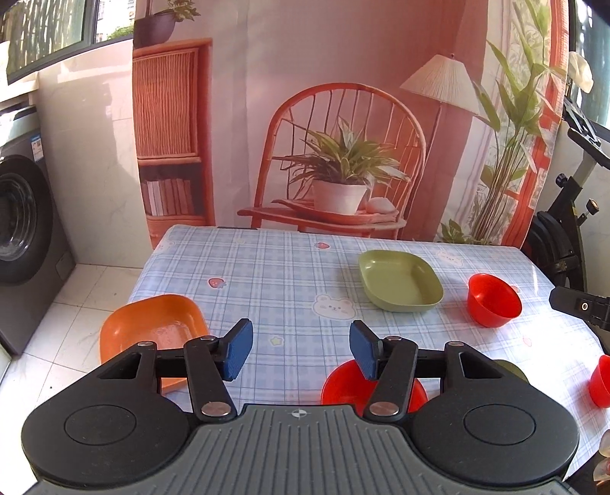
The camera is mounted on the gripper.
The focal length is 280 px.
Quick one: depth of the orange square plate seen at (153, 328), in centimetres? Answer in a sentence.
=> From the lens, the orange square plate seen at (153, 328) is about 35.9 cm away.
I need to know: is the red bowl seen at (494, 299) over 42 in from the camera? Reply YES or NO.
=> NO
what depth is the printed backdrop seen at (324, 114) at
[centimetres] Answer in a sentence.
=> The printed backdrop seen at (324, 114) lies at roughly 59.6 cm from the camera.
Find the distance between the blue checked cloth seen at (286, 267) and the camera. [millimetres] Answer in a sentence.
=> Along the camera's viewing axis, the blue checked cloth seen at (286, 267) is 512 mm out.
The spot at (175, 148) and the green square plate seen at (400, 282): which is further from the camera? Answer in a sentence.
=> Between the spot at (175, 148) and the green square plate seen at (400, 282), the object deeper in the scene is the spot at (175, 148).
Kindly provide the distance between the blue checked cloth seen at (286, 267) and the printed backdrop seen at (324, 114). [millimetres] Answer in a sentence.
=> A straight line from the blue checked cloth seen at (286, 267) to the printed backdrop seen at (324, 114) would be 364 mm long.
